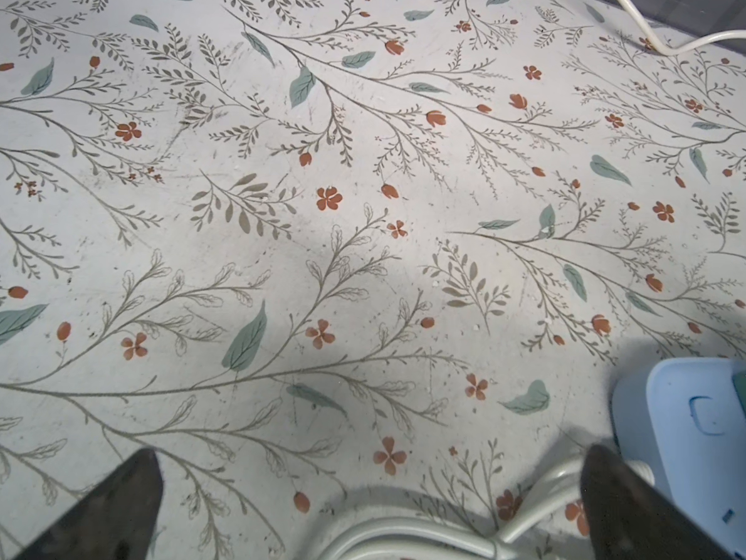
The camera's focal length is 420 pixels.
Along the approach vector, what's the offset from the TCP to the blue power strip seen at (693, 441) (inches)? Answer in a sentence.
Answer:
Looking down the gripper's axis, the fingertips are behind the blue power strip seen at (693, 441) by 3 inches.
Which side would I find the blue power strip seen at (693, 441) on relative to my fingers, left or right? Answer in a sentence.
Answer:
To reach the blue power strip seen at (693, 441), the hand has to go right.
